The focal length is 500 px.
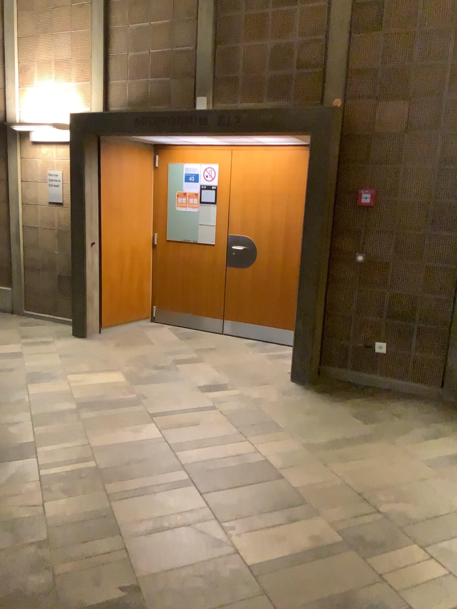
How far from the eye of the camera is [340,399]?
4016 mm

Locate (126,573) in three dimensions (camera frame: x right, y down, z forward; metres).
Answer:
(-0.41, 1.11, 2.03)

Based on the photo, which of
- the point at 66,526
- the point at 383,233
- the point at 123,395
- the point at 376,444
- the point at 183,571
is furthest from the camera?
the point at 383,233

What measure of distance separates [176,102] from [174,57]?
1.32 ft

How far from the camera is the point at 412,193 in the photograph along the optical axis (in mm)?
4031

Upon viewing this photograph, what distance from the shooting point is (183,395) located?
393cm

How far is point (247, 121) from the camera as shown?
4.21 m

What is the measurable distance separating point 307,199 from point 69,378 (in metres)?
2.41

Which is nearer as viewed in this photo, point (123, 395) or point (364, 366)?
point (123, 395)

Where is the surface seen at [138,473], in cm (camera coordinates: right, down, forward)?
(-49, 96, 276)

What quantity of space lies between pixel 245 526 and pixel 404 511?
0.84m

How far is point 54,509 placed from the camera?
2.41m

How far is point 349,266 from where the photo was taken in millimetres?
4348

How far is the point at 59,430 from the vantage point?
10.5ft

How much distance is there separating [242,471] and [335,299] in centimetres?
205

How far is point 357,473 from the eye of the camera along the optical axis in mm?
2904

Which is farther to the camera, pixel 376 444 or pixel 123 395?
pixel 123 395

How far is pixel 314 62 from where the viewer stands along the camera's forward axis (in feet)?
13.8

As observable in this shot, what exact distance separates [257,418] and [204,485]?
0.95m

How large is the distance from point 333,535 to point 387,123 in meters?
3.10

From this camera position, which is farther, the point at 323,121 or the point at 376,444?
the point at 323,121

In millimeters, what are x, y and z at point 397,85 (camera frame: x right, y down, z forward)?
(1329, -1660, 3947)

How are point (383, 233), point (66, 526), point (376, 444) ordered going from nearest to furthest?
point (66, 526), point (376, 444), point (383, 233)
